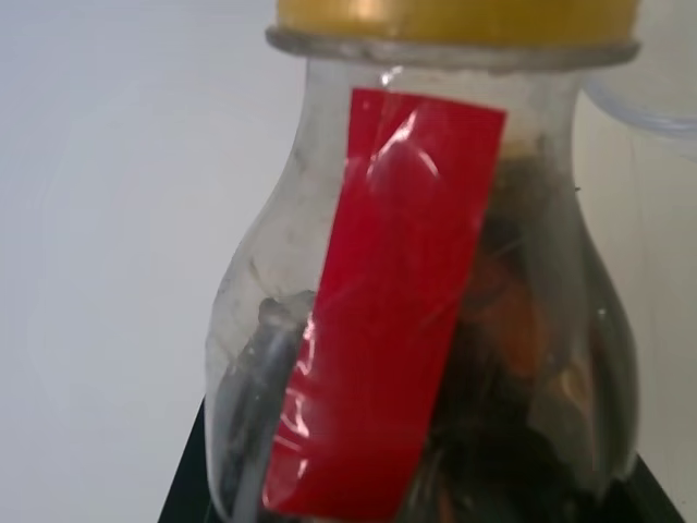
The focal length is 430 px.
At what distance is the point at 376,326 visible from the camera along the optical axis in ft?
0.204

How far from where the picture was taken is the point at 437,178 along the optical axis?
107mm

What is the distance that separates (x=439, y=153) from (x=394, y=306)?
0.213 ft

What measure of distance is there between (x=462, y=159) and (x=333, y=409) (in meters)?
0.085

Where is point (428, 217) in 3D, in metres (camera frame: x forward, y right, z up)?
(0.092, 0.017, 0.010)

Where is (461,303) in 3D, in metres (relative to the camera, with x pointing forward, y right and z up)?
(0.080, 0.021, -0.007)

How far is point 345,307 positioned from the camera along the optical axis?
0.209 ft

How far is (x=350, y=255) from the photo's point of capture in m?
0.072

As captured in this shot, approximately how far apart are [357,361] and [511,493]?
0.095 feet

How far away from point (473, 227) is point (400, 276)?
0.042 metres

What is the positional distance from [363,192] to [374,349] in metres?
0.040

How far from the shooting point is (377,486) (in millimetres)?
56

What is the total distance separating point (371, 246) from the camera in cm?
7.5

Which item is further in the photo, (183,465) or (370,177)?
(370,177)

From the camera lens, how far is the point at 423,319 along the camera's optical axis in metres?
0.065

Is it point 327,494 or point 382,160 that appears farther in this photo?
point 382,160

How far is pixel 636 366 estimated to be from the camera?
0.210 metres

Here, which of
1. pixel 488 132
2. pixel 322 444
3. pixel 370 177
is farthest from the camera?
pixel 488 132

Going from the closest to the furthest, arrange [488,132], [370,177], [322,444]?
[322,444]
[370,177]
[488,132]

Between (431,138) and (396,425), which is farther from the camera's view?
(431,138)

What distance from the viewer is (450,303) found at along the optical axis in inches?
2.69

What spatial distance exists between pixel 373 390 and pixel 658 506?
5.2 centimetres

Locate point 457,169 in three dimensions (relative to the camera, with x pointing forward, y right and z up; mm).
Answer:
(115, 29, 25)
